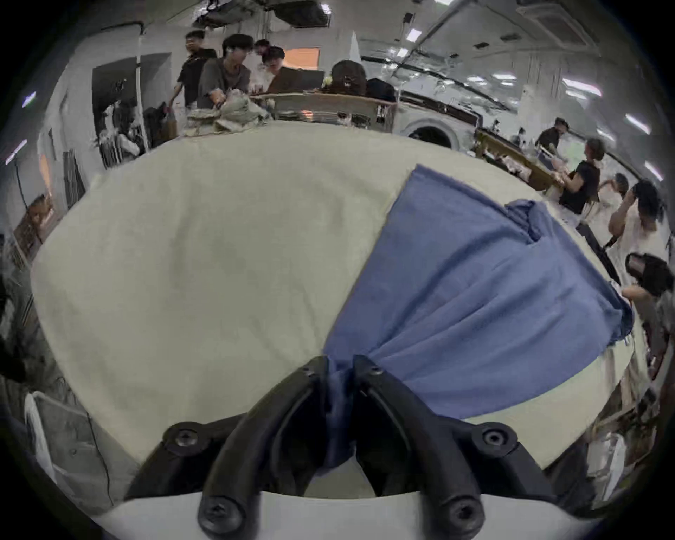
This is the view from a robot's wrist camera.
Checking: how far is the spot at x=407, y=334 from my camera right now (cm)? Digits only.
13.7
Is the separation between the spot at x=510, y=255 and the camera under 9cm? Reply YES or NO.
NO
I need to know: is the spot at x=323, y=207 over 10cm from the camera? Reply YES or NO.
YES
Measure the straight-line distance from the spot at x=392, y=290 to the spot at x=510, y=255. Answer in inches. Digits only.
7.0
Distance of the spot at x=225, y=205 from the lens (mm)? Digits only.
190
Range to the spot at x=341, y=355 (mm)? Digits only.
120
